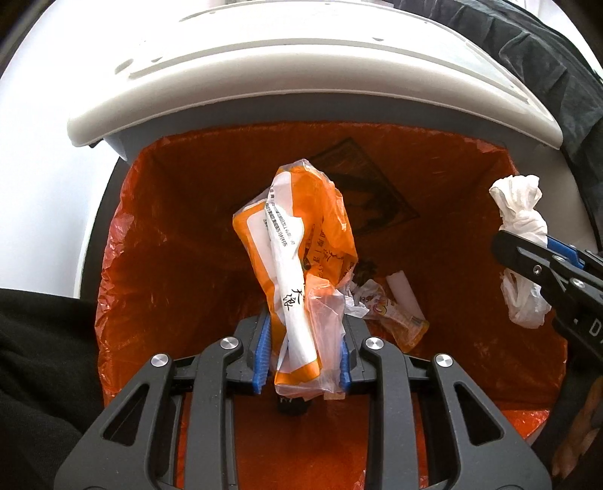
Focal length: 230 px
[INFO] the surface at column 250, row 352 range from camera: 76 millimetres
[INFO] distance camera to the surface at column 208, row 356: 68 millimetres
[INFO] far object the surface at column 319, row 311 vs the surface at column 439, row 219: The surface at column 439, row 219
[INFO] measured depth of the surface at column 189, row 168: 175 millimetres
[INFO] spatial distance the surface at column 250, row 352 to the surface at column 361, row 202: 200 millimetres
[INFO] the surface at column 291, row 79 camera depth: 116 millimetres
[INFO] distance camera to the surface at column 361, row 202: 239 millimetres
